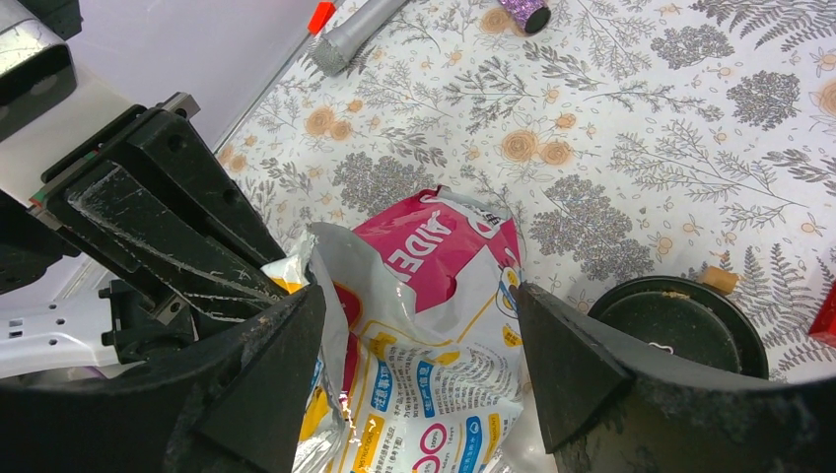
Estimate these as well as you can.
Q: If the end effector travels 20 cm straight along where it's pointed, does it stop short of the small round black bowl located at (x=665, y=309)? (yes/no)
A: no
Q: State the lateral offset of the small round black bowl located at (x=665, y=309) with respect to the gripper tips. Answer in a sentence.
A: I'd say 20.6 cm to the right.
